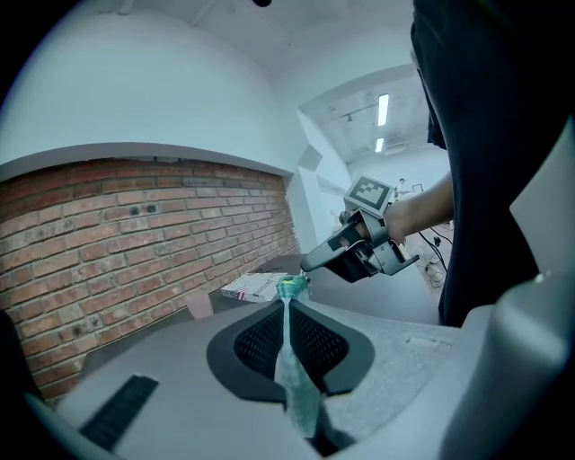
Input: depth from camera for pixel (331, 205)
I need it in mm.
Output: Estimated at 2449 mm.
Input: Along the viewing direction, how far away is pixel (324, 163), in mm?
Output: 2090 mm, roughly.
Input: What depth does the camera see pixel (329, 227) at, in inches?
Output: Depth: 58.5 in.
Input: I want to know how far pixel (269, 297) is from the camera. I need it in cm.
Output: About 44.1 cm from the camera.
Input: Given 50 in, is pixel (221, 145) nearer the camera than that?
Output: Yep.
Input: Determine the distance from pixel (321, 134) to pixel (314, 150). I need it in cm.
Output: I get 193.7 cm.
